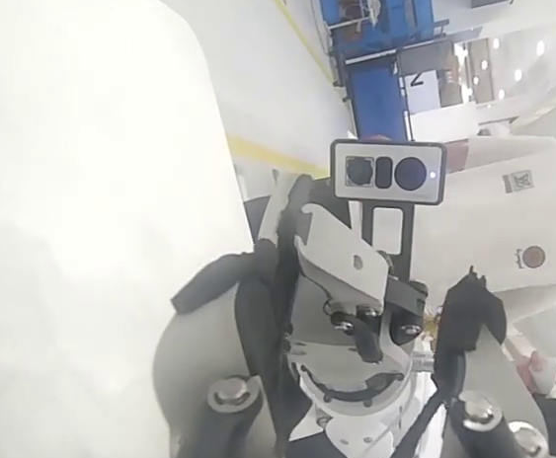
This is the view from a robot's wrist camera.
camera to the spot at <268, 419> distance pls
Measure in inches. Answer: Roughly 3.5in
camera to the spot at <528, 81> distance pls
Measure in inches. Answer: Roughly 233.1in
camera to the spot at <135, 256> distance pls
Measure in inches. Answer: Roughly 18.2in
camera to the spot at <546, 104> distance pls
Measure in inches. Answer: Roughly 226.0in
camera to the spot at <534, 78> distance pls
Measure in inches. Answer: Roughly 229.9in
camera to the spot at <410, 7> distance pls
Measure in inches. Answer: Roughly 198.1in
